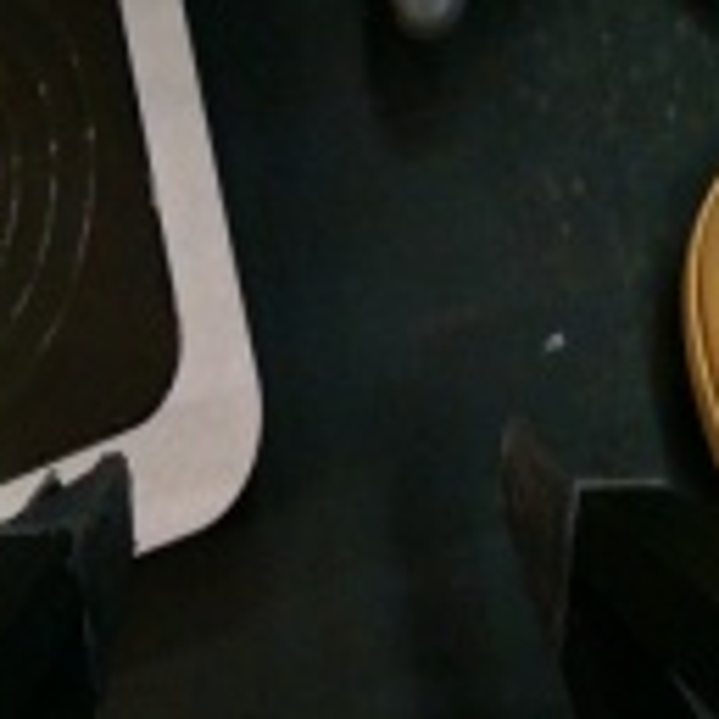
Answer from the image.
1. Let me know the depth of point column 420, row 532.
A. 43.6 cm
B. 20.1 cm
B.
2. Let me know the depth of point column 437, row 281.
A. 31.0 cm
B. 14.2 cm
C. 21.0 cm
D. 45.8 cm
C.
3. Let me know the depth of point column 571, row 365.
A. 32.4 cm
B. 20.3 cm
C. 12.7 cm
B.
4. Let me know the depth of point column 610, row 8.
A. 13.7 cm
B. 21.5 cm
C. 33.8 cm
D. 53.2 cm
B.
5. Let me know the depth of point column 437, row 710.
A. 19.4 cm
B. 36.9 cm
A.
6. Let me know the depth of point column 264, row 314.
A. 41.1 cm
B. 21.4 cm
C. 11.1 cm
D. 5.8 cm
B.
